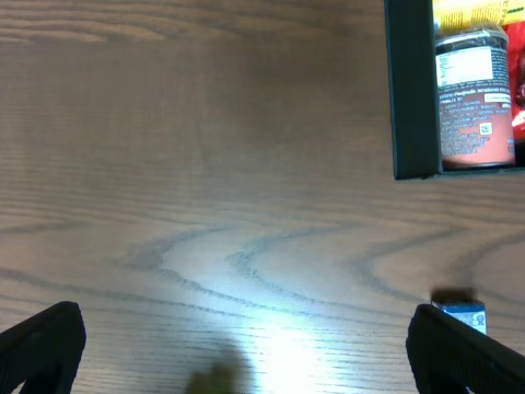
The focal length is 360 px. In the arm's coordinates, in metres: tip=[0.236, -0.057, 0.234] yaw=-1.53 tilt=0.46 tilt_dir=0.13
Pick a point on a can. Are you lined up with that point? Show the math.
Can: pixel (476, 131)
Spot straight below the gripper: (252, 233)
Error right in the image ≈ 0.169 m
Error up in the image ≈ 0.085 m
Image right, in the arm's axes = (cos(yaw), sin(yaw)) = (cos(-1.53), sin(-1.53)) = (0.041, -0.999)
Image up, in the arm's axes = (-sin(yaw), cos(yaw)) = (0.999, 0.041)
Move = error right × image right + error up × image up = 0.169 × (0.041, -0.999) + 0.085 × (0.999, 0.041) = (0.092, -0.165) m
Target = tip + move = (0.236, -0.057) + (0.092, -0.165) = (0.328, -0.222) m
Length of the move = √(0.092² + (-0.165)²) = 0.189 m
Lined up (within 0.02 m)? 0.189 ≥ 0.02, so no
